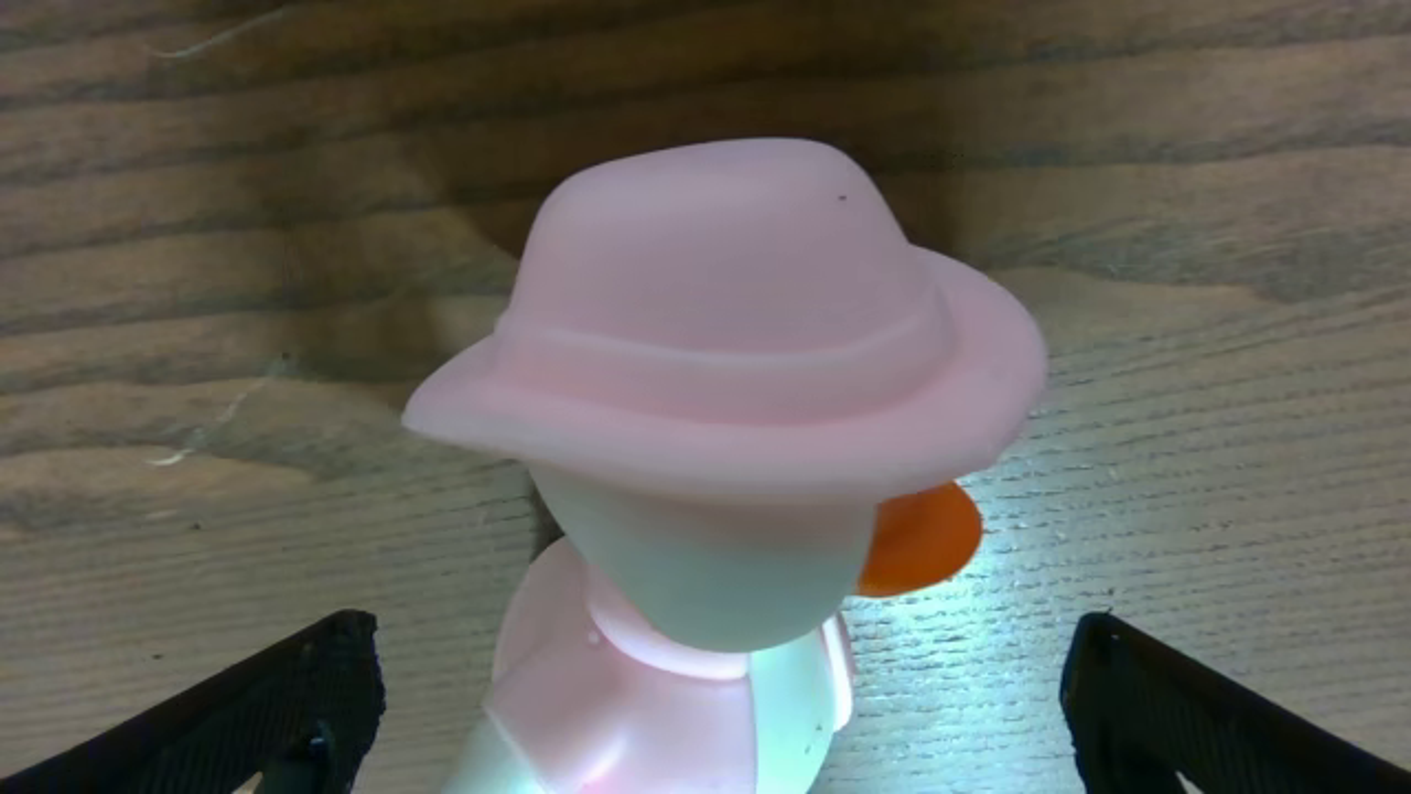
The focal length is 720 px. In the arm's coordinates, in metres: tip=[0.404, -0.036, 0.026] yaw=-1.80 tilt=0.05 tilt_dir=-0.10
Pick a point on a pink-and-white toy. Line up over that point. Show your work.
Pink-and-white toy: at (746, 373)
Where the gripper would land: (703, 652)
Error right in the picture ≈ 0.004 m
Error up in the picture ≈ 0.045 m
Picture right, in the arm's axes = (cos(yaw), sin(yaw)) = (cos(-1.80), sin(-1.80)) = (-0.227, -0.974)
Picture up, in the arm's axes = (-sin(yaw), cos(yaw)) = (0.974, -0.227)
Move = error right * picture right + error up * picture up = 0.004 * (-0.227, -0.974) + 0.045 * (0.974, -0.227) = (0.043, -0.014) m
Target = tip + move = (0.404, -0.036) + (0.043, -0.014) = (0.447, -0.050) m
Distance to move = sqrt(0.043^2 + (-0.014)^2) = 0.045 m
Lined up already (within 0.02 m)? 0.045 >= 0.02, so no
